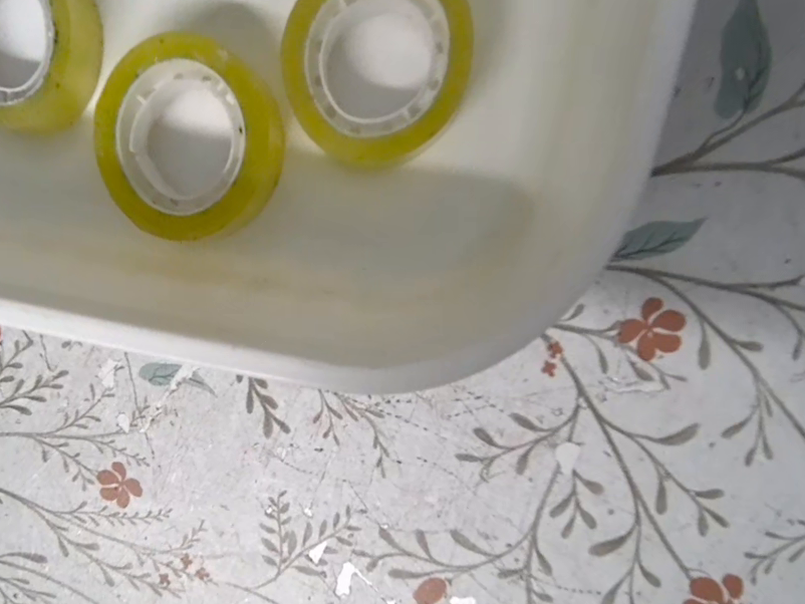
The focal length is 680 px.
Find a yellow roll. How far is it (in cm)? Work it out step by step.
Position in the image: (186, 111)
Endpoints: (96, 137), (284, 137)
Size in pixels = 284 − 96 = 188 px
True size ≈ 5.0 cm
Distance from the camera = focal length × true size ÷ size in pixels = 680 × 5.0 ÷ 188 = 18.1 cm
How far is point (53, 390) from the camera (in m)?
0.217
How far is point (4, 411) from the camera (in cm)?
22.1
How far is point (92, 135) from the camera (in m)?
0.199
